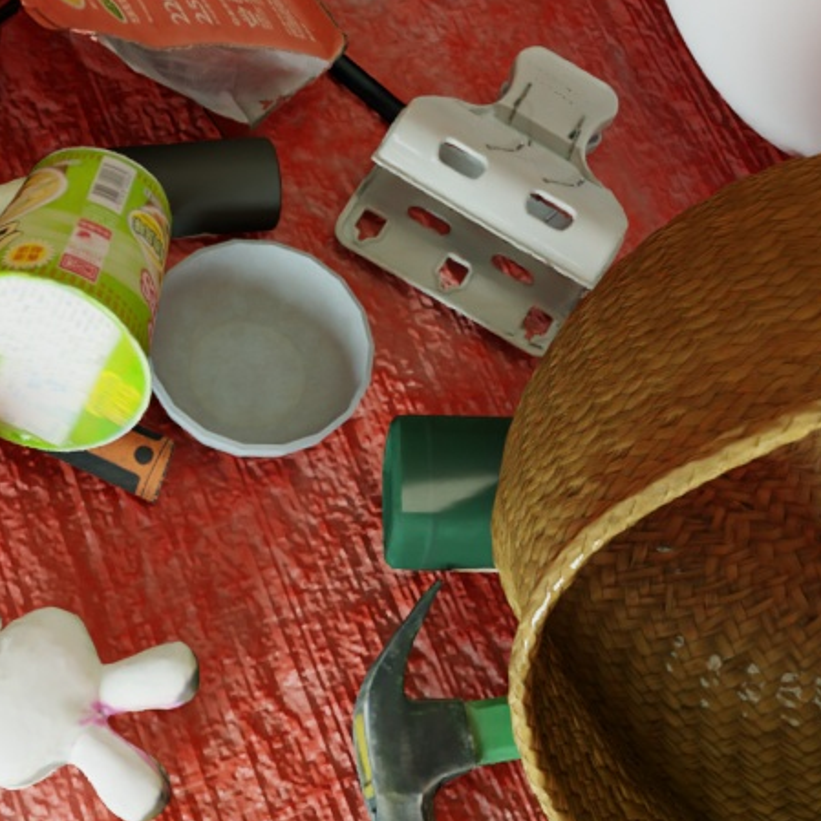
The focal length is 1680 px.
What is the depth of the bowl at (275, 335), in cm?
77.3
